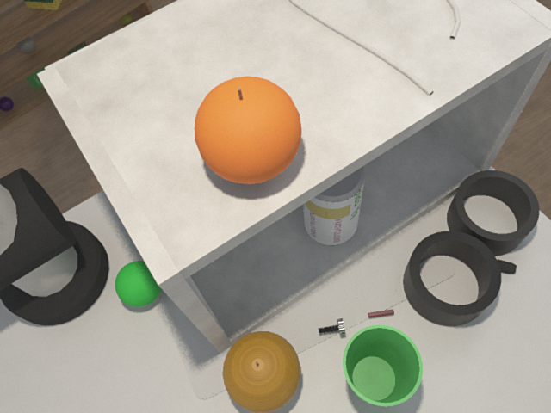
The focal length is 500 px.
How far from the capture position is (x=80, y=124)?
1.420 ft

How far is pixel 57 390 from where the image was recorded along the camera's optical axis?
1.896 ft

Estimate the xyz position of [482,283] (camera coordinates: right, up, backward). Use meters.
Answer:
(0.239, -0.089, -0.575)

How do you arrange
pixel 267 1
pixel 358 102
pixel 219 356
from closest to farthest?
1. pixel 358 102
2. pixel 267 1
3. pixel 219 356

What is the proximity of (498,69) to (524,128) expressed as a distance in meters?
1.47

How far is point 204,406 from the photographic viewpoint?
556mm

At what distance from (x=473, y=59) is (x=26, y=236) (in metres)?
0.45

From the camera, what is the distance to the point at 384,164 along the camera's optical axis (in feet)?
2.16

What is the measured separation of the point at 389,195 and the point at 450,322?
0.17 meters

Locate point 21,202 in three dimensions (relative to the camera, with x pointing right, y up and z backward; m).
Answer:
(-0.248, 0.004, -0.487)

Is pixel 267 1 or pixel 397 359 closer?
pixel 267 1

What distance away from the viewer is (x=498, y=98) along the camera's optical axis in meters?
0.54

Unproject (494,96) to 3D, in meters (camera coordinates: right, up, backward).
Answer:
(0.239, 0.120, -0.545)

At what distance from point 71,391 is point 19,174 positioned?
0.26 meters

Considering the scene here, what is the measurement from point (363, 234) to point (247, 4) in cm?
29.8

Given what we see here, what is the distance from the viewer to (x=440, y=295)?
59.2 cm

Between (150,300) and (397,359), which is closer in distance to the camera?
(397,359)

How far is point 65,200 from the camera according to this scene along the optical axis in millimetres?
1746

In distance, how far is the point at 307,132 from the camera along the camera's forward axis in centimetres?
41.0

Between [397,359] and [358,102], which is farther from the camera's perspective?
[397,359]

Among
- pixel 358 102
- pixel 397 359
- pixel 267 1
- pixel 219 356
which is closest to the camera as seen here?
pixel 358 102

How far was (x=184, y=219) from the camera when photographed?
382mm

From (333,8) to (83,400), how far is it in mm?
503
